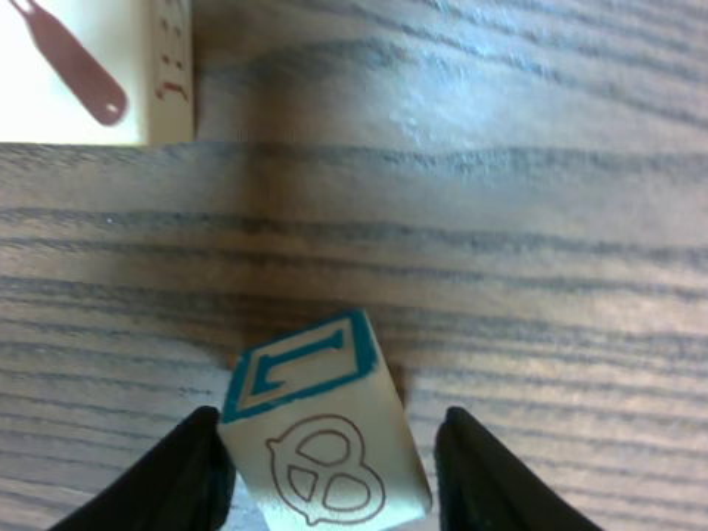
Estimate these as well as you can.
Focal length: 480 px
Where along the depth axis is the spot at pixel (78, 471), counting from the camera? No need to be exact. Answer: 11 cm
The spot at pixel (16, 52): less than 3.7 cm from camera? Answer: no
Tell me if the spot at pixel (103, 96) is beyond 10 cm from the camera. Answer: no
depth from camera for the spot at pixel (531, 34)
No need to be exact. Answer: 9 cm
What distance separates the spot at pixel (65, 34) from the camera? No need to be exact. Answer: 6 cm
